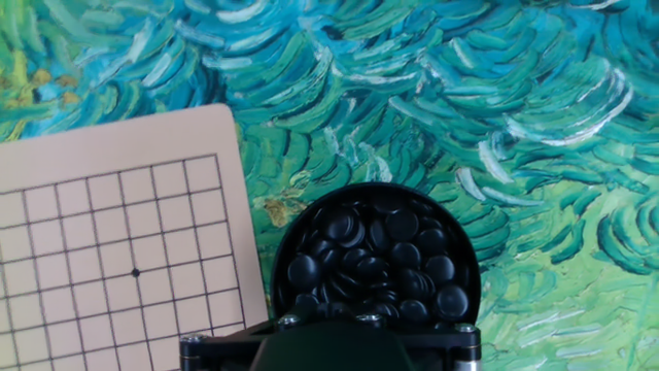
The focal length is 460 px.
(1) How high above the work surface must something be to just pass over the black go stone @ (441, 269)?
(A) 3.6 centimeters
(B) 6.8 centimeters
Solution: (A)
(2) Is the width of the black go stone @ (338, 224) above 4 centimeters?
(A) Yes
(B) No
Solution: (B)
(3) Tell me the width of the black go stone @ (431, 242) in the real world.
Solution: 2.0 centimeters
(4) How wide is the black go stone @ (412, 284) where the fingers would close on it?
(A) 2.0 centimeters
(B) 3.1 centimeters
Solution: (A)
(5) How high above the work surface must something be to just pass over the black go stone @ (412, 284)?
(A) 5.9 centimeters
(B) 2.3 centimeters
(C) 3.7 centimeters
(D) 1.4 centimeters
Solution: (C)
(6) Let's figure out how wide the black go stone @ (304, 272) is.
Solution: 2.0 centimeters
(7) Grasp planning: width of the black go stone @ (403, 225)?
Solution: 2.0 centimeters
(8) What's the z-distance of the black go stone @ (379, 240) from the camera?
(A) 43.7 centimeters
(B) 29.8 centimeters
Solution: (B)
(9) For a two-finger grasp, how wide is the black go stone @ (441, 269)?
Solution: 1.7 centimeters
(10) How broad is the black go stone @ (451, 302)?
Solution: 2.0 centimeters
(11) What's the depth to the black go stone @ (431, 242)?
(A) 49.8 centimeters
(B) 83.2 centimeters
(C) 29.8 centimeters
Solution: (C)
